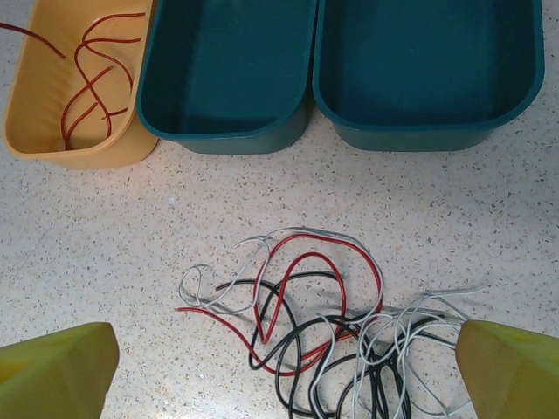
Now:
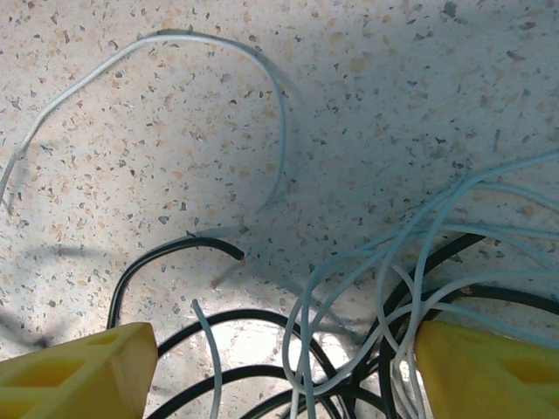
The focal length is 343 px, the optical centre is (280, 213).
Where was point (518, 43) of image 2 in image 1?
[448, 256]
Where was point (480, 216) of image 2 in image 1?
[433, 310]
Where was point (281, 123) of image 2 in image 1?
[366, 261]
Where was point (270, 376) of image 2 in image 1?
[342, 363]
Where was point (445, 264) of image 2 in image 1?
[419, 325]
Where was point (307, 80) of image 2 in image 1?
[378, 249]
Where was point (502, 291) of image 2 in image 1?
[438, 338]
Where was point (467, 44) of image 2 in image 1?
[433, 252]
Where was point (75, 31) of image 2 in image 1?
[288, 205]
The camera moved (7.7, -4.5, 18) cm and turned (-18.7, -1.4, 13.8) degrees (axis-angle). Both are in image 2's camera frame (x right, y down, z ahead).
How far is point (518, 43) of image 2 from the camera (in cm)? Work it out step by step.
Match in image 1: (448, 256)
Lens distortion: small
Corrected for the turn = (448, 256) rotated by (18.7, 1.4, -13.8) degrees = (456, 99)
Parallax in x = 456 - 518 = -62 px
Pixels from centre = 456 - 280 = 176 px
Depth = (focal length × move right - pixels from centre × move ahead) / parallax = (343 × 7.7 - 176 × 18) / (-62) = (2641.1 - 3168) / (-62) = -526.9 / (-62) = 8.5 cm
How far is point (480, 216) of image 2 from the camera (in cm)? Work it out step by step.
Match in image 1: (433, 310)
Lens distortion: small
Corrected for the turn = (433, 310) rotated by (18.7, 1.4, -13.8) degrees = (445, 157)
Parallax in y = 157 - 216 = -59 px
Pixels from centre = 157 - 213 = -56 px
Depth = (focal length × move down - pixels from centre × move ahead) / parallax = (343 × (-4.5) - (-56) × 18) / (-59) = (-1543.5 - (-1008)) / (-59) = -535.5 / (-59) = 9.1 cm
